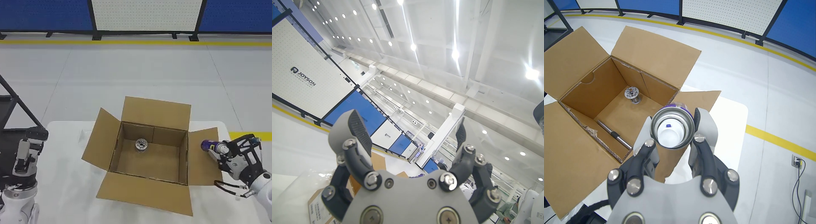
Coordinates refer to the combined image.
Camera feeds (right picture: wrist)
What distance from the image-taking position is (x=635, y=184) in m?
0.061

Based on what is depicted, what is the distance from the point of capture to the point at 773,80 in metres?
1.296

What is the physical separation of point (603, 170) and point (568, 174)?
0.229 feet

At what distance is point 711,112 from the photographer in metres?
0.430

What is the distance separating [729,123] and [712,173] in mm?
400

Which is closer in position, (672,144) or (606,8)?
(672,144)

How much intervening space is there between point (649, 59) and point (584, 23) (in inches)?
124.91

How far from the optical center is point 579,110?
0.370 m

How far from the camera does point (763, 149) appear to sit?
92.9 cm

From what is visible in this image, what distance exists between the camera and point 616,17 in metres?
2.091

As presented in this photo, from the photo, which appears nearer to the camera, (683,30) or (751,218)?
(751,218)

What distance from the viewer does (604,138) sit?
11.72 inches

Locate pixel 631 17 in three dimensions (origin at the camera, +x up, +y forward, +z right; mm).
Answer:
(2113, 2061, -905)

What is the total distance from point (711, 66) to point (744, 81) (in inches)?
18.91

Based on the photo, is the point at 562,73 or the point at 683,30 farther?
the point at 683,30

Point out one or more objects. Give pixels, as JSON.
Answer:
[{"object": "metal can", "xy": [672, 128]}]

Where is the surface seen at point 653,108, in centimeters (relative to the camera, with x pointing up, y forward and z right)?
(2.2, 44.2, -9.2)

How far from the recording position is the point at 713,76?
1329mm
